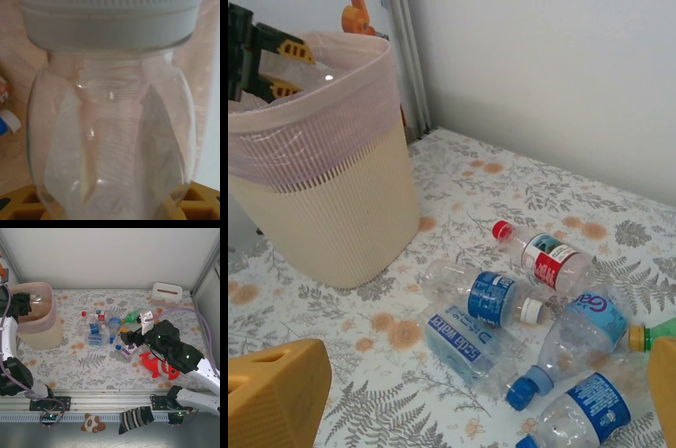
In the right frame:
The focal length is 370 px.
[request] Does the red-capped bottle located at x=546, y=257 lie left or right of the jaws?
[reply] Right
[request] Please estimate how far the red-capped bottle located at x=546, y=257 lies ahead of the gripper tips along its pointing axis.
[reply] Around 14.0 inches
